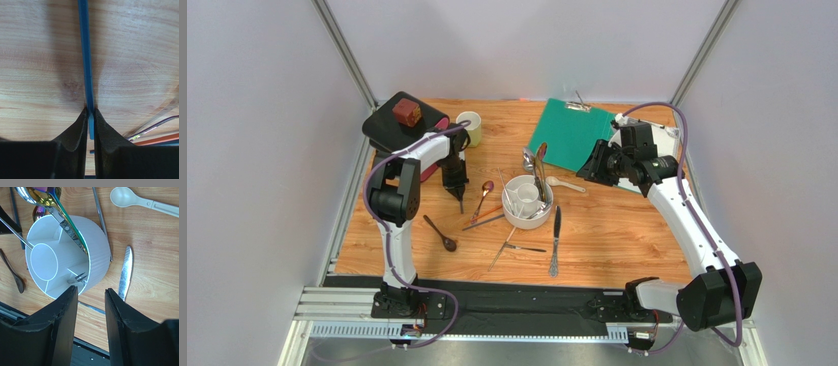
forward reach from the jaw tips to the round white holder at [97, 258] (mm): 111
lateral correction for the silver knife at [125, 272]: right
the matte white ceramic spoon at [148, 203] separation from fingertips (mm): 201
